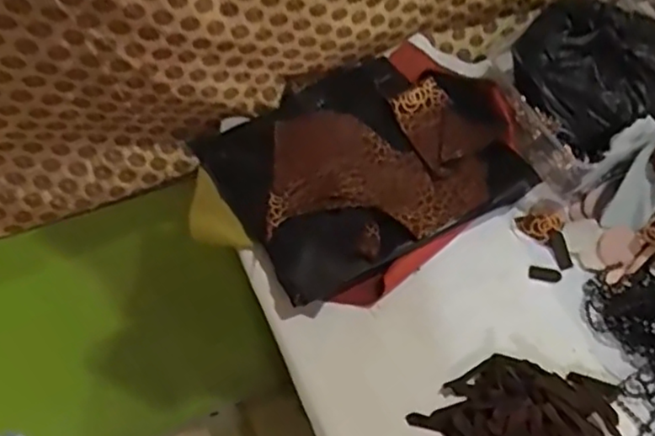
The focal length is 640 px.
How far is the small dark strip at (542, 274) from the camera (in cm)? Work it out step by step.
Edges: (528, 271), (561, 278)
Actual size ≈ 3.0 cm
Size in pixels = √((561 - 528)² + (278 - 271)²) = 34 px
Depth = focal length × actual size / size in pixels = 640 × 3.0 / 34 = 56.5 cm
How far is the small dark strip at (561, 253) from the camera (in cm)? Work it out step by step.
Edges: (552, 231), (566, 270)
Actual size ≈ 3.6 cm
Size in pixels = √((566 - 552)² + (270 - 231)²) = 41 px
Depth = focal length × actual size / size in pixels = 640 × 3.6 / 41 = 56.2 cm
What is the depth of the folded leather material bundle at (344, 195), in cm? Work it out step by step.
Edges: (253, 241), (498, 85)
Actual size ≈ 26.8 cm
Size in pixels = √((498 - 253)² + (241 - 85)²) = 290 px
Depth = focal length × actual size / size in pixels = 640 × 26.8 / 290 = 59.1 cm
